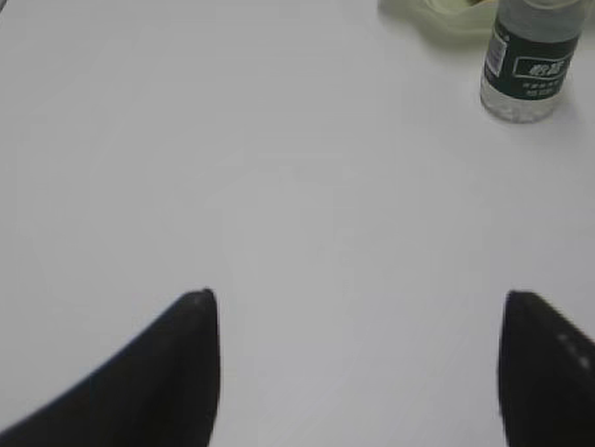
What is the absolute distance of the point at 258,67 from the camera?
51.2 cm

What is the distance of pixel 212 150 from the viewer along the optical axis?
0.460 metres

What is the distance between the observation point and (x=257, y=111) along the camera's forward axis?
482 mm

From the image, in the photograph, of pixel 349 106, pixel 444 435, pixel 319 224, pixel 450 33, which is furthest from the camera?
pixel 450 33

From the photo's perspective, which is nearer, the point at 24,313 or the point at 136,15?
the point at 24,313

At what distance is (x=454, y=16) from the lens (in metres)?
0.490

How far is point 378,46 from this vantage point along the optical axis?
1.716 feet

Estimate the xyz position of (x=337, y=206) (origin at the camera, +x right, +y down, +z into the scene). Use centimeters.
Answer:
(2.6, -1.1, 42.5)

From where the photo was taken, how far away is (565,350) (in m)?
0.094

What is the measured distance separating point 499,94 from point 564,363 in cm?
39.4

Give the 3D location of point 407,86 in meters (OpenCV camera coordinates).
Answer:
(0.085, -0.106, 0.492)

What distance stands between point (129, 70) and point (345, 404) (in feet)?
1.033

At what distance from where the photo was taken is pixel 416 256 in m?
0.399

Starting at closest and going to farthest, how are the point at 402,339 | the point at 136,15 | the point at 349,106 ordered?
the point at 402,339, the point at 349,106, the point at 136,15

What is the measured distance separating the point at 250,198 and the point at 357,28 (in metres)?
0.200

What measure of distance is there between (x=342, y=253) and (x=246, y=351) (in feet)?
0.273

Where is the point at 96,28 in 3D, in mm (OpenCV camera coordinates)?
(-169, -165, 550)

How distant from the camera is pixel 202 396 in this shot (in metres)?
0.113

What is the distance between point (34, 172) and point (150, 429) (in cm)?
40.3

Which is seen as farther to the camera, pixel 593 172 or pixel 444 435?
pixel 593 172

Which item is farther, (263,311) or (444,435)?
(263,311)

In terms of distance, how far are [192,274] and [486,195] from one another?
0.196 meters

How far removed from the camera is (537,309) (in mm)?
107
